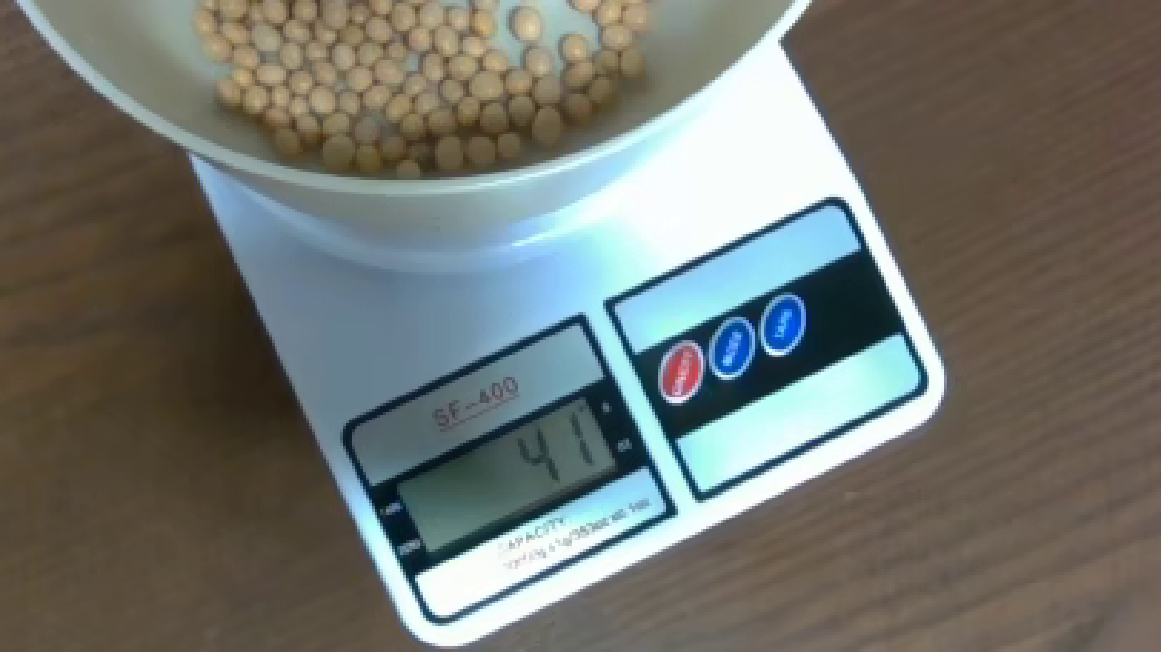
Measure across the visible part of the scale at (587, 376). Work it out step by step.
Real size ~ 15.1 cm
Edge pixels: (308, 414), (849, 166)
Size in pixels = sqrt((849 - 308)**2 + (414 - 166)**2) = 595 px
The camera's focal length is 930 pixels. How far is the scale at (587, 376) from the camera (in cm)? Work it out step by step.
Distance = focal length * real size / size in pixels = 930 * 15.1 / 595 = 23.6 cm
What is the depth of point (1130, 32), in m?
0.263
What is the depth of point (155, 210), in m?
0.261
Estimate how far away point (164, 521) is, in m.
0.250
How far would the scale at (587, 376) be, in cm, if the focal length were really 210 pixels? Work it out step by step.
Distance = focal length * real size / size in pixels = 210 * 15.1 / 595 = 5.3 cm
